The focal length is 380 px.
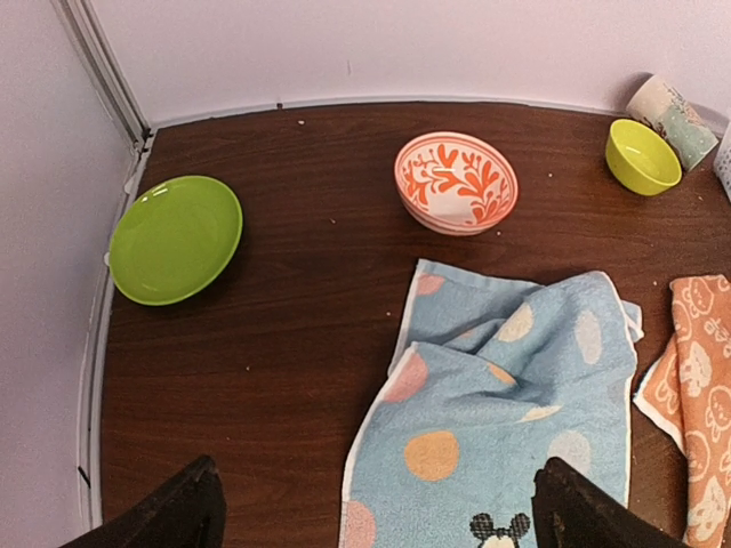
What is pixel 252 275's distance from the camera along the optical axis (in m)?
0.347

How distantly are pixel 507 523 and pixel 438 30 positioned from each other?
0.524 metres

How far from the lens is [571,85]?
46.8 centimetres

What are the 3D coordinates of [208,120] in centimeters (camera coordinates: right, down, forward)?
(-22.1, -21.8, 44.4)

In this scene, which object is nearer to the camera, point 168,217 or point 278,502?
point 278,502

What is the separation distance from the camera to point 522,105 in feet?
1.557

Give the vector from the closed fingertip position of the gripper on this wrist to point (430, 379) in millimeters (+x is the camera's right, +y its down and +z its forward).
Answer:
(39, 17, 185)

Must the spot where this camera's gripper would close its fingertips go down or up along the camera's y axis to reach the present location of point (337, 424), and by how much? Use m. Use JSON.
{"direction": "down", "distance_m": 0.057}

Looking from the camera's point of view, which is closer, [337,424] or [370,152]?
[337,424]

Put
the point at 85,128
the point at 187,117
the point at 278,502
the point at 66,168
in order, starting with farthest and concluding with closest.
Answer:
the point at 187,117
the point at 85,128
the point at 66,168
the point at 278,502

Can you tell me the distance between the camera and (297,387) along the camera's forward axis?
305 millimetres

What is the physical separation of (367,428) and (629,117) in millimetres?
598

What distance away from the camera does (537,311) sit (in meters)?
0.302

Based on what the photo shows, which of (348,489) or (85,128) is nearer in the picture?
(348,489)

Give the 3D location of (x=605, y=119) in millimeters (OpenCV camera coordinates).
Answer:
(355, -257, 482)

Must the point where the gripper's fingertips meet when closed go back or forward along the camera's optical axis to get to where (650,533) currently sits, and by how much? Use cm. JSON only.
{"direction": "back", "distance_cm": 4.3}

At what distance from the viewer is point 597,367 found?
28.1 cm

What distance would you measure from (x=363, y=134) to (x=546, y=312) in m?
0.287

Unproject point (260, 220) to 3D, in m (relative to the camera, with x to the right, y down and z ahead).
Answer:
(-0.116, -0.066, 0.374)

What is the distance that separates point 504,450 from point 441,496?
0.063 m

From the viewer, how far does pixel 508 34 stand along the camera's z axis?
0.400 m

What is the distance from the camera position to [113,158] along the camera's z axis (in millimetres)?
418

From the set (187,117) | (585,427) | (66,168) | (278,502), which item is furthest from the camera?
(187,117)

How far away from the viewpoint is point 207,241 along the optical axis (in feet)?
1.172

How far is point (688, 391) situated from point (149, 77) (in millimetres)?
729

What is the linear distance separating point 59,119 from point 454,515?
21.71 inches

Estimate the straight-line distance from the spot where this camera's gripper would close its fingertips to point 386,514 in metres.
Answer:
0.207
